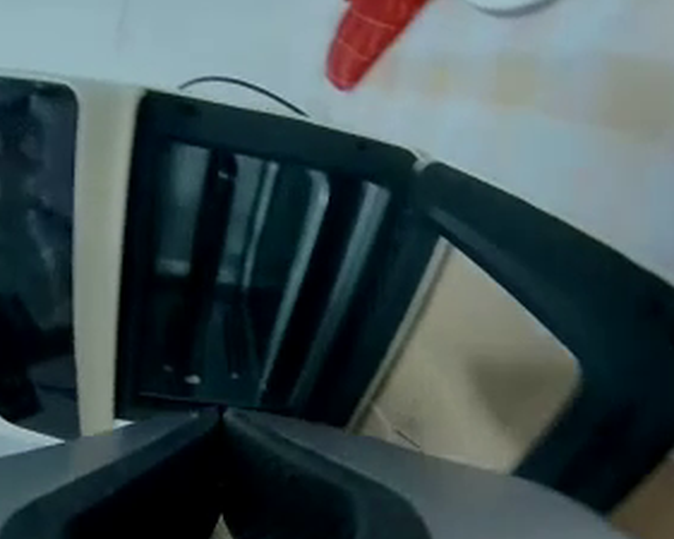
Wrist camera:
(1) the depth at point [394, 406]? Report lengths in centimetres.
Solution: 24.5 cm
(2) Please determine how far apart point [73, 418] and point [514, 17] are. Report lengths in centimetres.
Solution: 36.4 cm
(3) Say which is nearer to the lens: point [133, 269] or point [89, 190].
Solution: point [89, 190]
(4) How far is point [73, 418] from where the picture was taken? Report lengths in centimetres.
Solution: 19.5 cm
